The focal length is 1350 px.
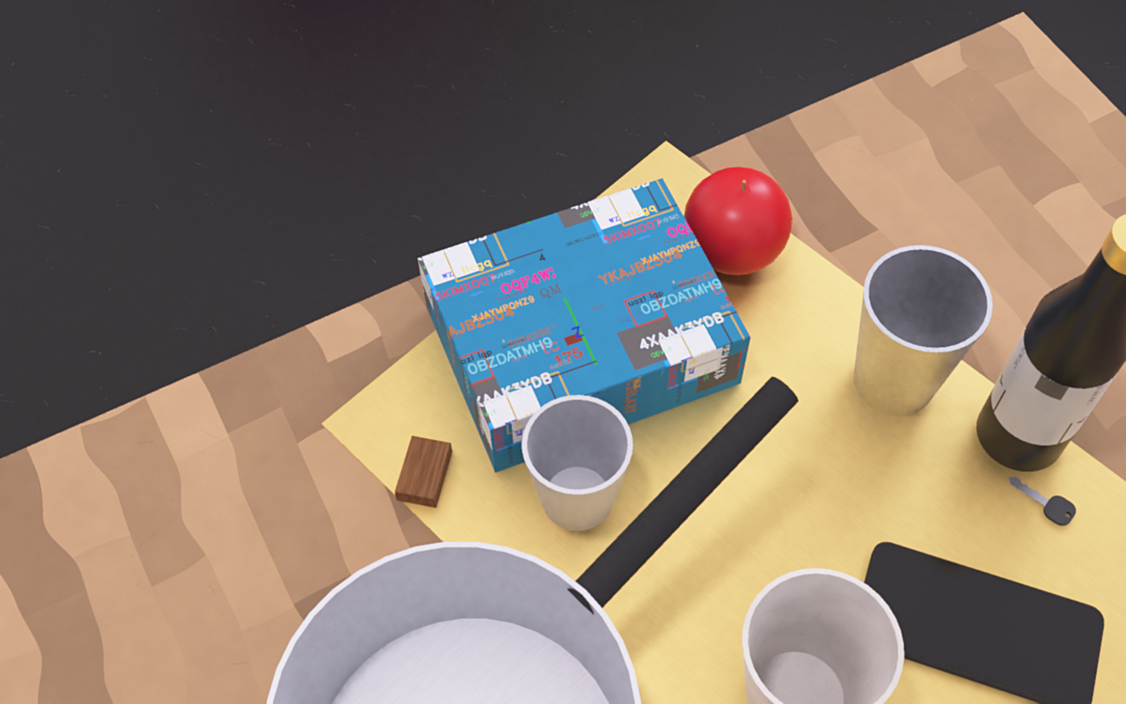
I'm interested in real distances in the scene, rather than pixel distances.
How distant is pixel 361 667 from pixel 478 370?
202 mm

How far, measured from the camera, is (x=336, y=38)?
2.019 metres

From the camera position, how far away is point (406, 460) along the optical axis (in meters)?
0.904

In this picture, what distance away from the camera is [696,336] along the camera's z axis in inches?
35.16

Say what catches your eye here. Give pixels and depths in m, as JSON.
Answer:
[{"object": "phone", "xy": [989, 627], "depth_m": 0.847}, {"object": "cup", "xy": [577, 458], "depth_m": 0.904}]

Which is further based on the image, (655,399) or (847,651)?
(655,399)

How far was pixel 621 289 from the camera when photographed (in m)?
0.913

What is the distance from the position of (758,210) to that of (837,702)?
0.335 meters

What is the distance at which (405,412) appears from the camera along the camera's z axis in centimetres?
93.9

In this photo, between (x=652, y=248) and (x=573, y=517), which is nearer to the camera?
(x=573, y=517)

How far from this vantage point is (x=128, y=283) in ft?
5.895

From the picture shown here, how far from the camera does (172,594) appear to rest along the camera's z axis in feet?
2.866

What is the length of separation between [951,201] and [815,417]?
222 mm

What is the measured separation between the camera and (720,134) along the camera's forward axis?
191.7cm

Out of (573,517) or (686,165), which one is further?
(686,165)

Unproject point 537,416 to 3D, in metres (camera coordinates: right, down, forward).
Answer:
(-0.016, 0.041, 0.846)

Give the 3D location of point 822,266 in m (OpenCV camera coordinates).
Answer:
(0.192, -0.064, 0.998)

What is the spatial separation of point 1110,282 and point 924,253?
0.150 meters
